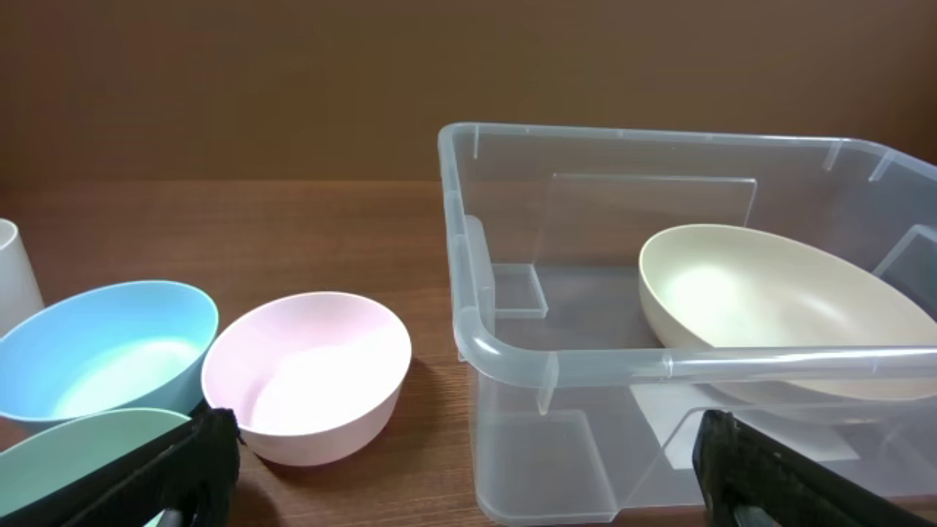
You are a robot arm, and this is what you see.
1. For alignment with the light blue bowl located at (106, 352), what lateral step should the arm take in cm? Use a full sentence.
In the left-right direction, the light blue bowl located at (106, 352) is displaced from the claw by 25.2 centimeters left.
2. what's the side-to-side gap from the fingers to the pink bowl located at (308, 360)
Answer in cm. Use a full sentence.
In the left-right direction, the pink bowl located at (308, 360) is displaced from the claw by 11.2 centimeters left.
3. Are my finger tips less than 20 centimeters off from the container located at (590, 400)?
Yep.
